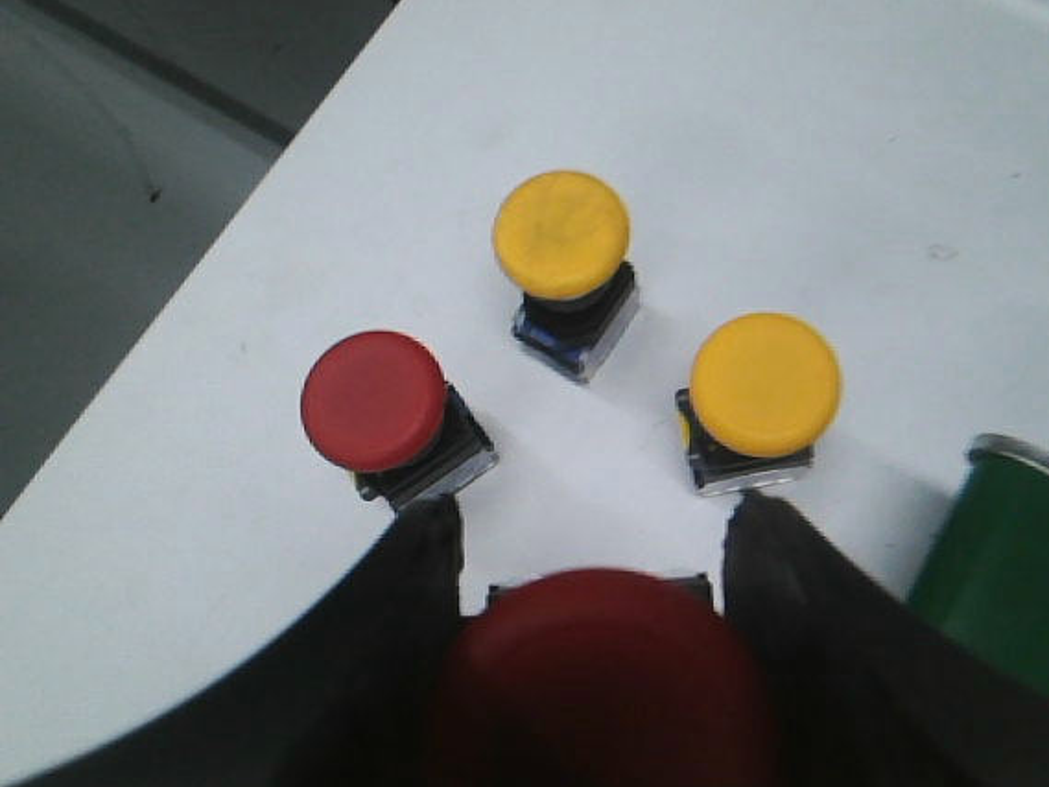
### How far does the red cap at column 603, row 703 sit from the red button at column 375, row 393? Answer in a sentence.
A straight line from the red button at column 375, row 393 to the red cap at column 603, row 703 would be 6.0 in long.

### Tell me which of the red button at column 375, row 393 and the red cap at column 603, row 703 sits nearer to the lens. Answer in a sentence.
Of the red button at column 375, row 393 and the red cap at column 603, row 703, nearest the camera position is the red cap.

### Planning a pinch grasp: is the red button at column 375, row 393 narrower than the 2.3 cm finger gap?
No

